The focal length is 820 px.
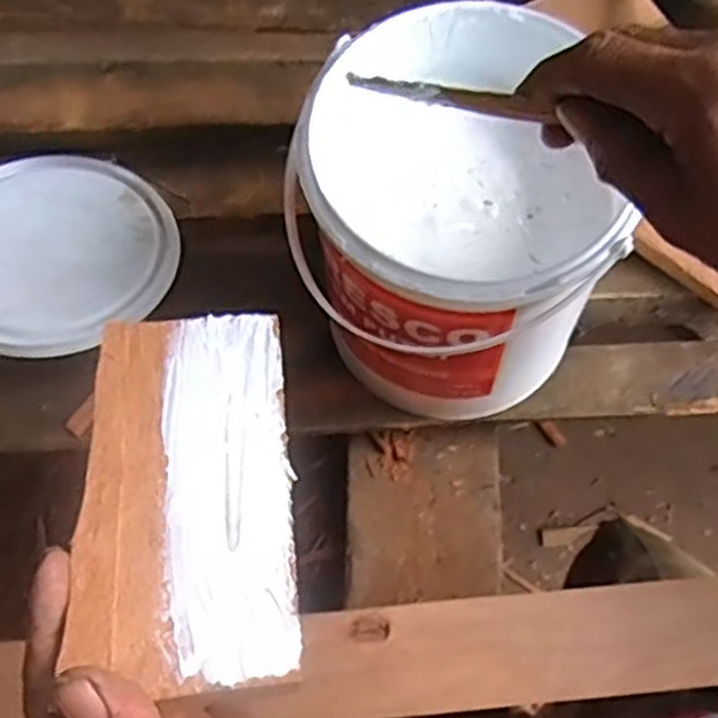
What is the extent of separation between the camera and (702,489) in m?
1.321

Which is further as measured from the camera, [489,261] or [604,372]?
[604,372]

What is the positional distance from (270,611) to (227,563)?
0.080ft

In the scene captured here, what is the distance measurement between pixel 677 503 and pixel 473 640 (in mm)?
1013

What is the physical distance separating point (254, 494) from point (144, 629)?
0.062 metres

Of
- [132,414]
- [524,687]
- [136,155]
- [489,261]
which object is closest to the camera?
[132,414]

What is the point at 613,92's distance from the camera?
30.6cm

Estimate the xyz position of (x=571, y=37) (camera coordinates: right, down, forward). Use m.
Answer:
(0.115, -0.173, 0.452)

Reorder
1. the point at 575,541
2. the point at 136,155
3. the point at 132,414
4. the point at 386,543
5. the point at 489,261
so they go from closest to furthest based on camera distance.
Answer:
the point at 132,414, the point at 489,261, the point at 386,543, the point at 136,155, the point at 575,541

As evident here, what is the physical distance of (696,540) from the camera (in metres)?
1.294

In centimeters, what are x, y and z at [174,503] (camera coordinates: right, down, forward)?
(-6.9, 5.5, 30.5)

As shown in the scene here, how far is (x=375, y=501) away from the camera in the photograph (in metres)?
0.580

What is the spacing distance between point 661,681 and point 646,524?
3.105 feet

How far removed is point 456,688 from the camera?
41.3 centimetres

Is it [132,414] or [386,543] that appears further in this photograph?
[386,543]

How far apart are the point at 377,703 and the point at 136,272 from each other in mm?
334

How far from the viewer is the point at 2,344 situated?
21.35 inches

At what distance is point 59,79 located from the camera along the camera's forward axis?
1.940 ft

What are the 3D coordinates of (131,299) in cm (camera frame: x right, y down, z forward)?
(-15.6, -4.0, 56.9)

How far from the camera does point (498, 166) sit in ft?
1.576

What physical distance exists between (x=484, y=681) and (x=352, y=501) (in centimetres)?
19.5

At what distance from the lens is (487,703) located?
0.409 m

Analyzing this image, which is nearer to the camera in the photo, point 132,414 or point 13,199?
point 132,414
